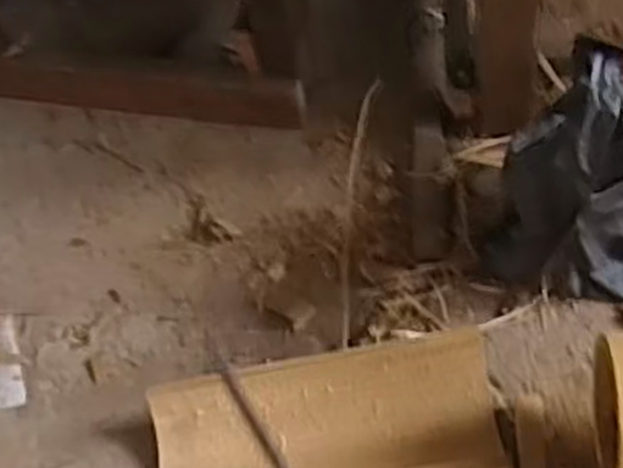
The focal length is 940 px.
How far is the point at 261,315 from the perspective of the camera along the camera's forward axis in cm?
89.6

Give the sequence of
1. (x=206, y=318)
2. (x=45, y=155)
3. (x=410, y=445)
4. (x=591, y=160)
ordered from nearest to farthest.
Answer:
(x=591, y=160)
(x=410, y=445)
(x=206, y=318)
(x=45, y=155)

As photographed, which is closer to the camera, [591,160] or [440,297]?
[591,160]

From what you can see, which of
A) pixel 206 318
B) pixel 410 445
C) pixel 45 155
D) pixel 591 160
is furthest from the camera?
pixel 45 155

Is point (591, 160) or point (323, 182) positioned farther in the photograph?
point (323, 182)

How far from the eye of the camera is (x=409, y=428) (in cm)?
79.0

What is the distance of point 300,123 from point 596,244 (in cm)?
33.8

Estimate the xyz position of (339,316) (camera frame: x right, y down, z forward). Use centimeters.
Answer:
(2.6, 7.4, 86.2)

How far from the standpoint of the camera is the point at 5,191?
1014 mm

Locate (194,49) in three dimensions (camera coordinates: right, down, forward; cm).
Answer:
(-13.8, -21.9, 111.6)

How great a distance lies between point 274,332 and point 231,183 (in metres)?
0.181

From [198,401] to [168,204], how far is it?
24.6cm

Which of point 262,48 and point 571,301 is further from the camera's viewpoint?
point 262,48

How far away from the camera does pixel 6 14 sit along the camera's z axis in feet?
3.662

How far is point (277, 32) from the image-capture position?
0.920 metres

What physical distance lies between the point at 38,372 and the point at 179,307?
13.6 centimetres

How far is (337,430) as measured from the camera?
31.39 inches

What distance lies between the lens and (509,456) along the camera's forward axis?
76.9 centimetres

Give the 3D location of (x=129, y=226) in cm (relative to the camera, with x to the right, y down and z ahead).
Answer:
(-17.9, -0.9, 95.4)

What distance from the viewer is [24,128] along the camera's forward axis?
1.069 metres

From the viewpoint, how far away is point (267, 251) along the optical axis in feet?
3.030

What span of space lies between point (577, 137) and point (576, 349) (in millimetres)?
236

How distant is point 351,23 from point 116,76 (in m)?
0.270
